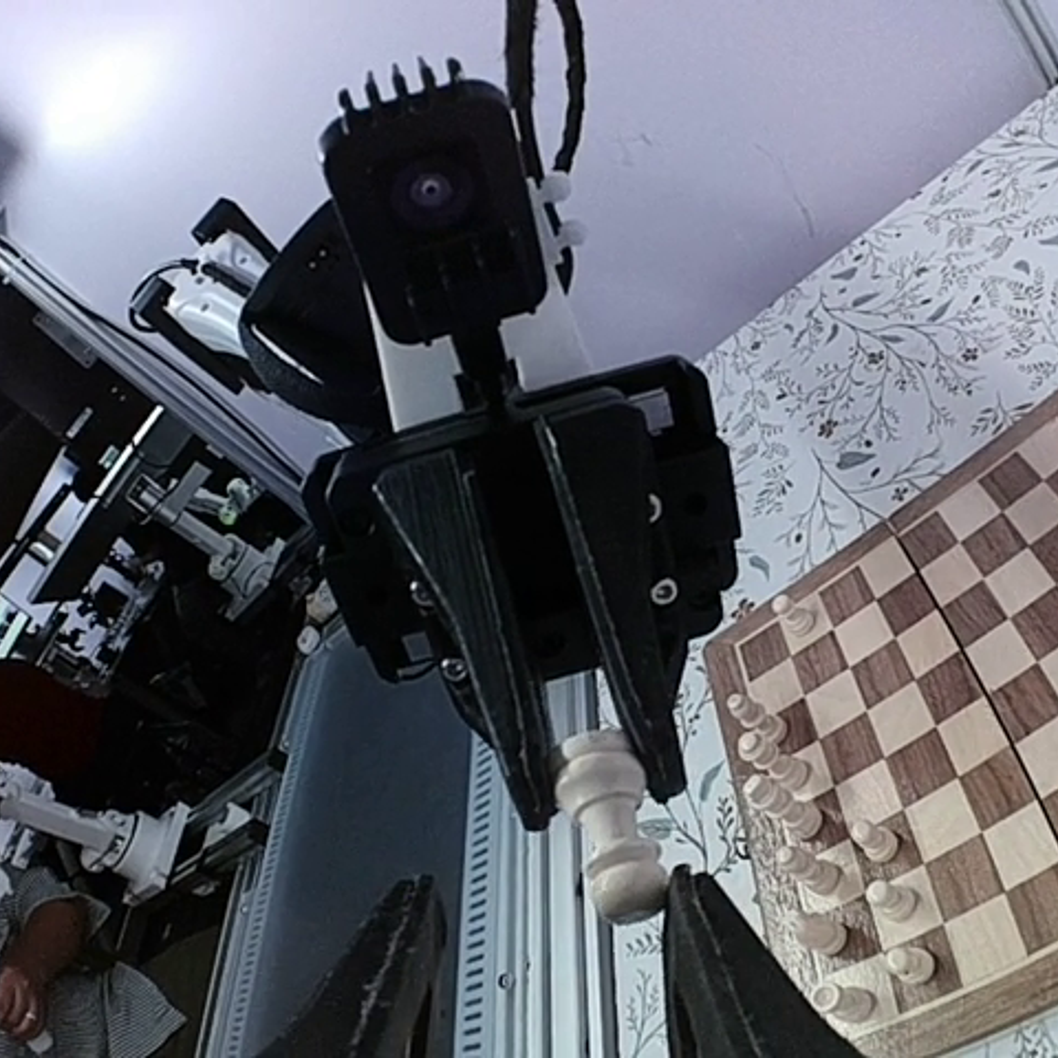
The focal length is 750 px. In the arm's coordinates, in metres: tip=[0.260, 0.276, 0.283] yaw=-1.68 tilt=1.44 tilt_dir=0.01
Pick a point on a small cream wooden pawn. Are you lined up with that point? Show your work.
Small cream wooden pawn: at (602, 781)
Going straight down, the gripper lands at: (993, 1050)
Offset right in the picture: about 0.009 m (measured in the arm's xy plane; from this camera angle, the point appears left of the landing spot)
Offset up in the picture: about 0.018 m
Picture right, in the arm's axes = (cos(yaw), sin(yaw)) = (cos(-1.68), sin(-1.68)) = (-0.109, -0.994)
Picture up, in the arm's axes = (-sin(yaw), cos(yaw)) = (0.994, -0.109)
Move = offset right * picture right + offset up * picture up = 0.009 * (-0.109, -0.994) + 0.018 * (0.994, -0.109) = (0.017, -0.011) m
New position = tip + move = (0.260, 0.276) + (0.017, -0.011) = (0.277, 0.265) m
Distance to move = sqrt(0.017^2 + (-0.011)^2) = 0.02025 m
Lined up (within 0.02 m)? 0.02025 >= 0.02, so no
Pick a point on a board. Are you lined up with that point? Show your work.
Board: at (1008, 688)
Going straight down, the gripper lands at: (993, 1050)
Offset right in the picture: about 0.065 m
Offset up in the picture: about 0.150 m
Picture right, in the arm's axes = (cos(yaw), sin(yaw)) = (cos(-1.68), sin(-1.68)) = (-0.109, -0.994)
Picture up, in the arm's axes = (-sin(yaw), cos(yaw)) = (0.994, -0.109)
Move = offset right * picture right + offset up * picture up = 0.065 * (-0.109, -0.994) + 0.150 * (0.994, -0.109) = (0.142, -0.081) m
New position = tip + move = (0.260, 0.276) + (0.142, -0.081) = (0.402, 0.195) m
Distance to move = sqrt(0.142^2 + (-0.081)^2) = 0.163 m
Lined up (within 0.02 m)? 0.163 >= 0.02, so no
